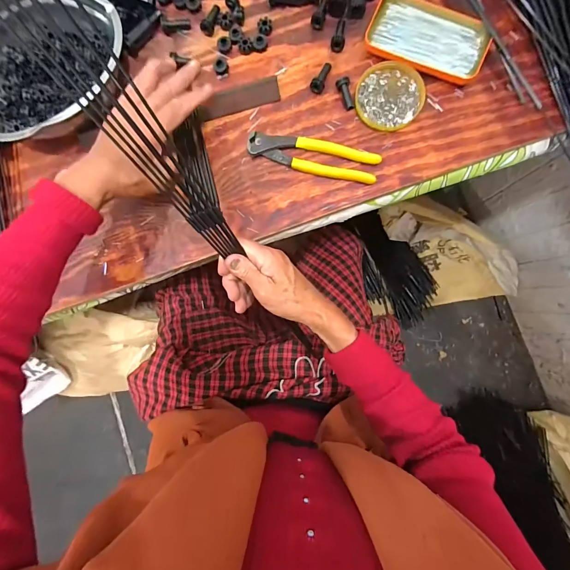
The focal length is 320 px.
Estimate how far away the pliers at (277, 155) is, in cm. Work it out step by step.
Edge pixels: (247, 148), (376, 178)
True size across the view ≈ 16.6 cm
Size in pixels = √((376 − 247)² + (178 − 148)²) = 132 px
Distance = focal length × true size / size in pixels = 320 × 16.6 / 132 = 40.2 cm
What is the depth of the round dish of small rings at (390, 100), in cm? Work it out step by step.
Edge pixels: (354, 96), (426, 96)
True size across the view ≈ 9.0 cm
Size in pixels = 426 − 354 = 72 px
Distance = focal length × true size / size in pixels = 320 × 9.0 / 72 = 40.0 cm
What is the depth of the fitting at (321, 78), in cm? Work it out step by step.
Edge pixels: (327, 62), (315, 94)
True size across the view ≈ 4.3 cm
Size in pixels = √((327 − 315)² + (94 − 62)²) = 34 px
Distance = focal length × true size / size in pixels = 320 × 4.3 / 34 = 40.5 cm
